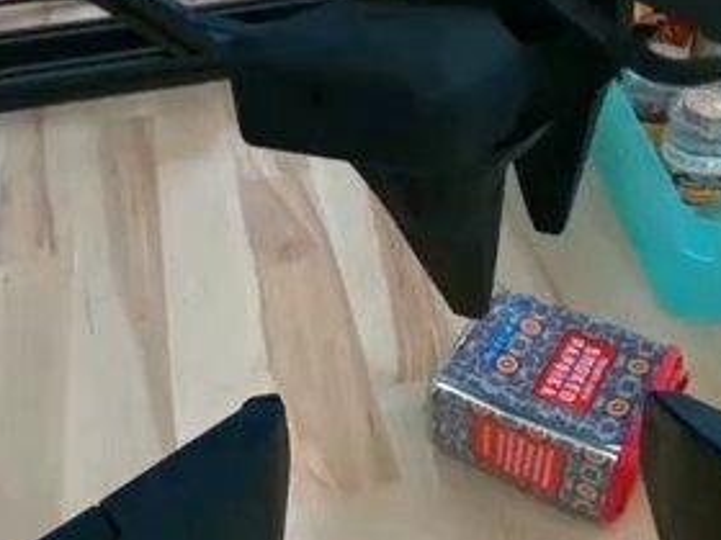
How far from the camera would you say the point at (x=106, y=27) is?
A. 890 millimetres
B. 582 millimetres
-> B
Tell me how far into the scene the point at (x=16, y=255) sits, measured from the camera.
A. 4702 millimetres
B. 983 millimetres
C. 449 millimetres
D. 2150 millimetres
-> C
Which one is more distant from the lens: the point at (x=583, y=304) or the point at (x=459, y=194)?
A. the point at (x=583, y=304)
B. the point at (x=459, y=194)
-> A
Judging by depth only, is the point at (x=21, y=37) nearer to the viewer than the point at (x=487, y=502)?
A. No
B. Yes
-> A
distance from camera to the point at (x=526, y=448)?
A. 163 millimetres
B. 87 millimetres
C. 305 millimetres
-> C
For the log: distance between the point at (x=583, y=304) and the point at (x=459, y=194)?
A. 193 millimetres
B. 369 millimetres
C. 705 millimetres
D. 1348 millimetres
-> A
